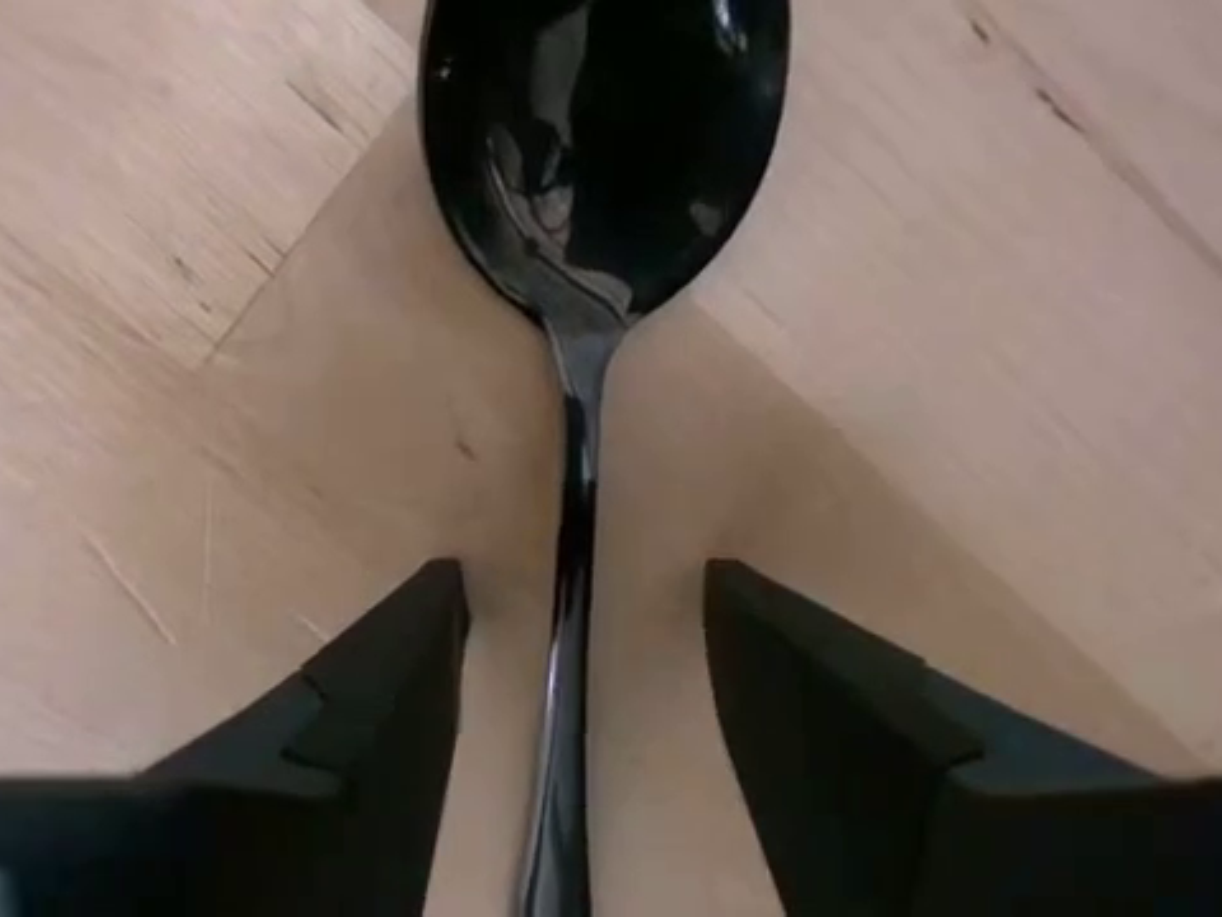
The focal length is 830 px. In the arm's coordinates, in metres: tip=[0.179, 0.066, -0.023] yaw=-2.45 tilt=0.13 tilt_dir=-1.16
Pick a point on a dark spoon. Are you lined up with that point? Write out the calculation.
Dark spoon: at (599, 100)
Where the gripper would land: (603, 601)
Gap right in the image ≈ -0.002 m
Gap up in the image ≈ 0.060 m
Image right, in the arm's axes = (cos(yaw), sin(yaw)) = (cos(-2.45), sin(-2.45)) = (-0.770, -0.638)
Image up, in the arm's axes = (-sin(yaw), cos(yaw)) = (0.638, -0.770)
Move = gap right × image right + gap up × image up = -0.002 × (-0.770, -0.638) + 0.060 × (0.638, -0.770) = (0.040, -0.045) m
Target = tip + move = (0.179, 0.066) + (0.040, -0.045) = (0.219, 0.021) m
Distance to move = √(0.040² + (-0.045)²) = 0.060 m
Lined up (within 0.02 m)? 0.060 ≥ 0.02, so no
